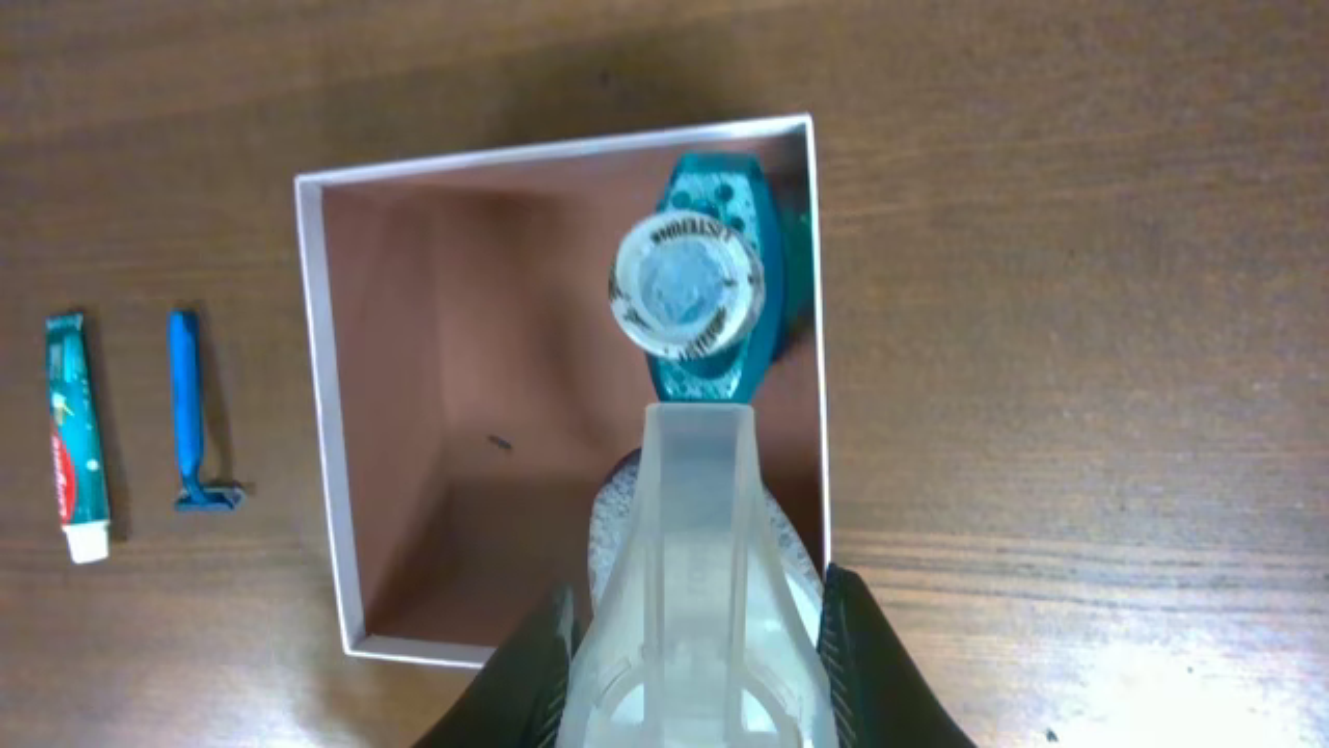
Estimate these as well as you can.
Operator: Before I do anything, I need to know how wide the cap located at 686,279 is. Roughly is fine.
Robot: Approximately 3 cm.
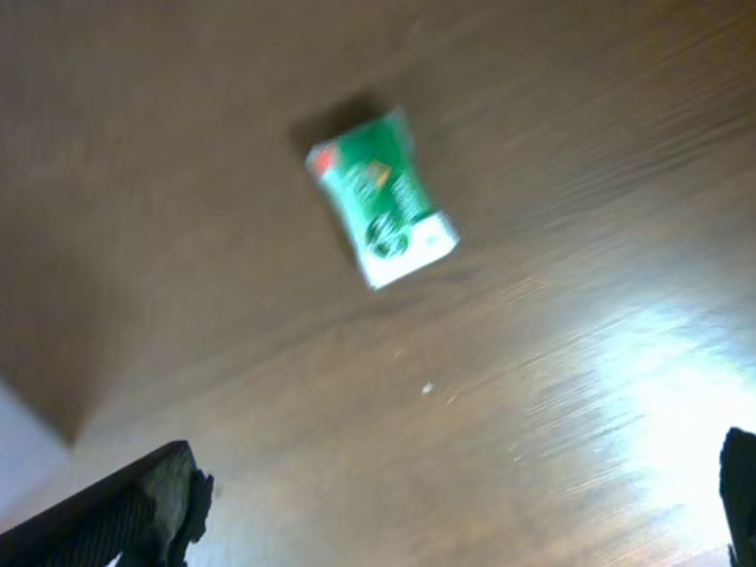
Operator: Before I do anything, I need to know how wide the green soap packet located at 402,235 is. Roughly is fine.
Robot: Approximately 5 cm.
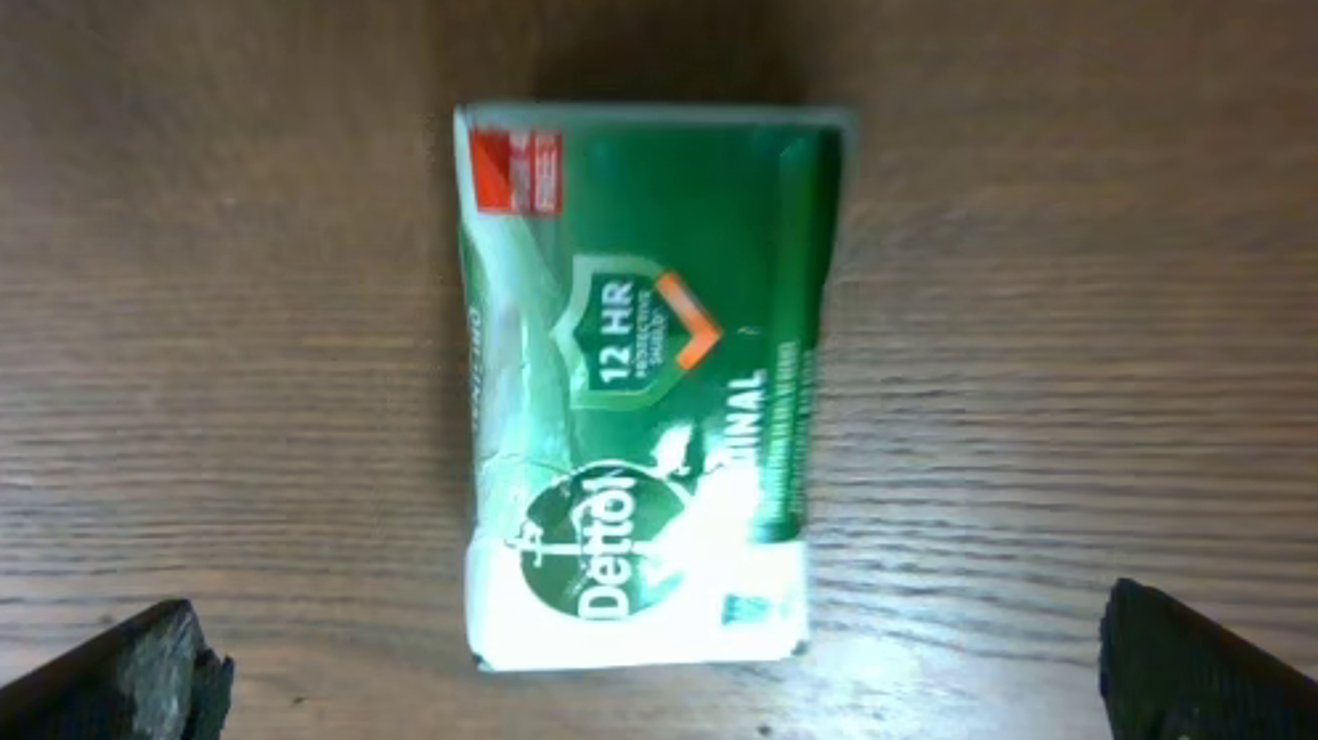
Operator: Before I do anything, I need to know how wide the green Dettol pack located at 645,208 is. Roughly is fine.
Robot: Approximately 5 cm.
